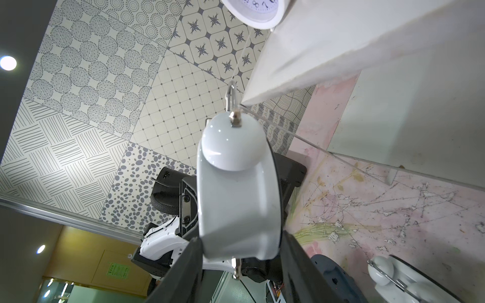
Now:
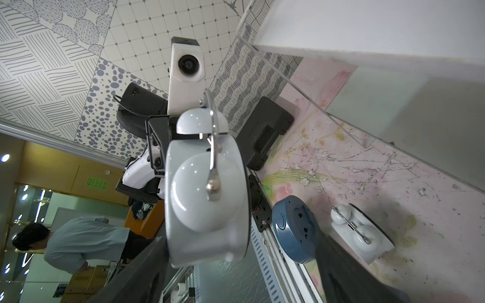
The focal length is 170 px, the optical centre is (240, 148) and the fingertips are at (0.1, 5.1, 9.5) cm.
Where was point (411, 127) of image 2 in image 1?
[416, 145]
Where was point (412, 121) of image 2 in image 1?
[415, 139]
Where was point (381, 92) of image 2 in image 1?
[374, 120]
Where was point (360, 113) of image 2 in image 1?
[360, 144]
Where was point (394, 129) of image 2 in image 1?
[401, 150]
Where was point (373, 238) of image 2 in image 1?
[434, 300]
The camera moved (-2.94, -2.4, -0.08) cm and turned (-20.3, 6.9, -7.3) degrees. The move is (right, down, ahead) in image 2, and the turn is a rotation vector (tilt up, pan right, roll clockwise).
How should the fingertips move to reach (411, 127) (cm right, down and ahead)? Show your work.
Match in image 1: (416, 145)
Lens distortion: small
Without the rotation = (416, 145) rotated by (20.3, -6.9, 7.3) degrees = (387, 106)
Shift in x = 387 - 411 = -24 px
Pixels from centre = 387 - 240 = 147 px
Depth = (focal length × move right - pixels from centre × move ahead) / shift = (170 × (-2.94) - 147 × (-0.08)) / (-24) = (-499.8 - (-11.76)) / (-24) = -488.04 / (-24) = 20.3 cm
Right of the camera ≈ 20.5 cm
Down from the camera ≈ -2.3 cm
Offset = (right, down, depth) - fingertips = (20.5, -2.3, 20.3) - (0.1, 5.1, 9.5) = (20.4, -7.4, 10.8) cm
Between the fingers? no
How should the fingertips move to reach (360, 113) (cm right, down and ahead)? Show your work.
Match in image 1: (360, 144)
Lens distortion: small
Without the rotation = (360, 144) rotated by (20.3, -6.9, 7.3) degrees = (340, 98)
Shift in x = 340 - 360 = -20 px
Pixels from centre = 340 - 240 = 100 px
Depth = (focal length × move right - pixels from centre × move ahead) / shift = (170 × (-2.94) - 100 × (-0.08)) / (-20) = (-499.8 - (-8)) / (-20) = -491.8 / (-20) = 24.6 cm
Right of the camera ≈ 17.4 cm
Down from the camera ≈ -4.7 cm
Offset = (right, down, depth) - fingertips = (17.4, -4.7, 24.6) - (0.1, 5.1, 9.5) = (17.3, -9.8, 15.1) cm
Between the fingers? no
